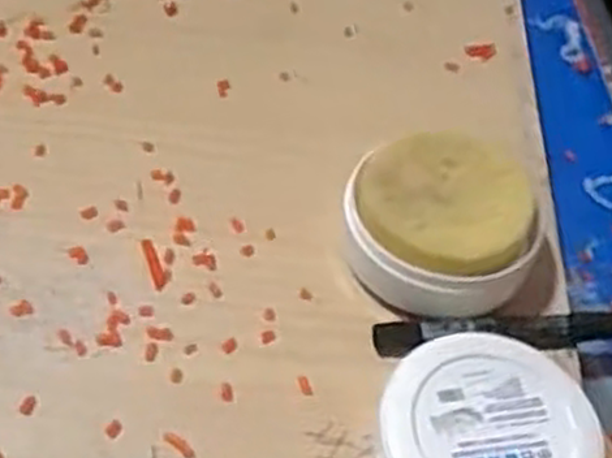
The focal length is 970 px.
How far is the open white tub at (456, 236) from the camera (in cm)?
51.3
